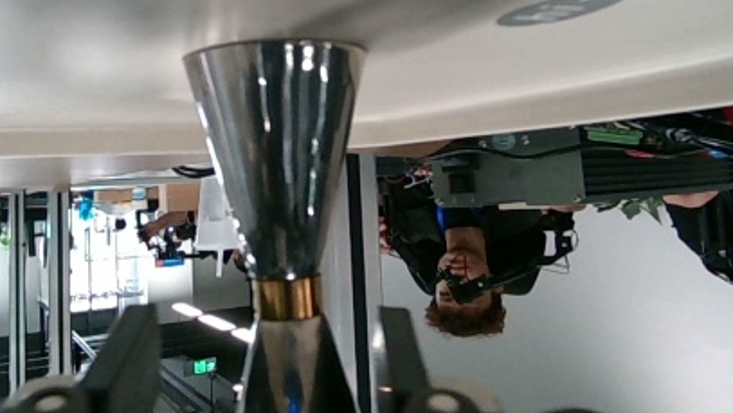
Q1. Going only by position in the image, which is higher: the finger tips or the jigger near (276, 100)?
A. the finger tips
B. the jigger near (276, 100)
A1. B. the jigger near (276, 100)

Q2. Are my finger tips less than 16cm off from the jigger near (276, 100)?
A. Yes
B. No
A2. A. Yes

